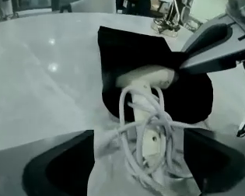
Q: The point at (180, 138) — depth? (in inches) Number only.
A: 7
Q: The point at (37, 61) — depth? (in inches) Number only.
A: 9
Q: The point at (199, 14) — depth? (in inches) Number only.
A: 133
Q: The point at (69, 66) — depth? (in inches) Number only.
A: 9
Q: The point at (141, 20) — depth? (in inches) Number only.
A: 21
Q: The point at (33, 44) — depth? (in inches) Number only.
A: 10
